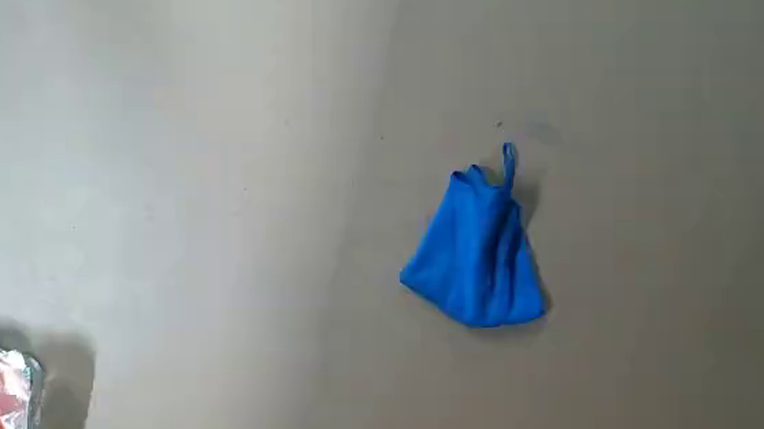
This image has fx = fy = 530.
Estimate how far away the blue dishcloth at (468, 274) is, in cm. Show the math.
Physical span ≈ 16.0 cm
Edge pixels: (450, 178), (479, 327)
Span in the image = √((479 − 450)² + (327 − 178)²) = 152 px
Distance = focal length × physical span / span in the image = 530 × 16.0 / 152 = 55.8 cm
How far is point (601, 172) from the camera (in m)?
0.550
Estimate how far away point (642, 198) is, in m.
0.552
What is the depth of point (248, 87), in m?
0.552
